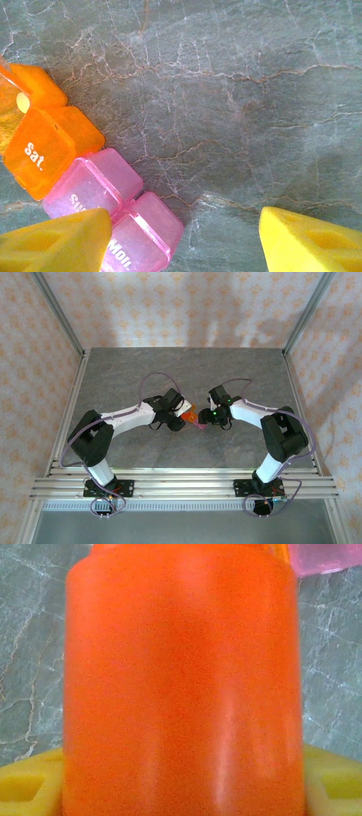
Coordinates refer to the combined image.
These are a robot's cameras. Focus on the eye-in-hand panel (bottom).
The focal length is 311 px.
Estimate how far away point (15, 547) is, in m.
0.139
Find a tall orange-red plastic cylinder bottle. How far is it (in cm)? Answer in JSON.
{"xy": [183, 656], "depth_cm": 5.3}
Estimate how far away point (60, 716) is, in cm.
14.1
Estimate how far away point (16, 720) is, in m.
0.142
